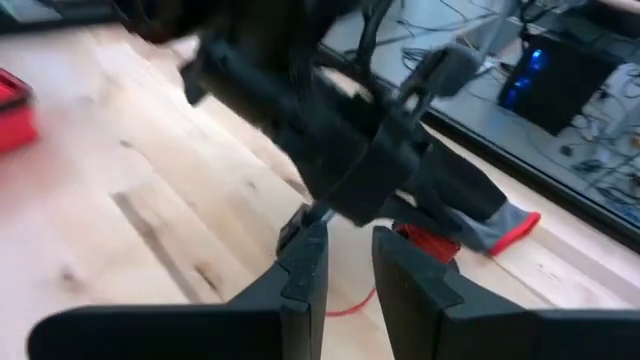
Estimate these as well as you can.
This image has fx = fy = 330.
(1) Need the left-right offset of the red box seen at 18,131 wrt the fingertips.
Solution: 10.8 inches left
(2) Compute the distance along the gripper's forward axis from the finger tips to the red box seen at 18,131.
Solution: Around 7.1 inches
